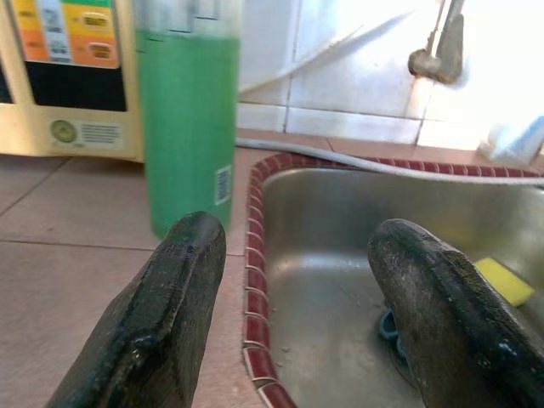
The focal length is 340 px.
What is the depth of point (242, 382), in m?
0.158
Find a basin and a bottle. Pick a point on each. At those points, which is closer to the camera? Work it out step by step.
Basin: pixel (340, 263), depth: about 46.0 cm
Bottle: pixel (189, 127), depth: about 19.8 cm
Depths: 19.8 < 46.0
Closer to the camera: bottle
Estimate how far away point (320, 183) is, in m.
0.410
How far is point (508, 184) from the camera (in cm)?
42.0
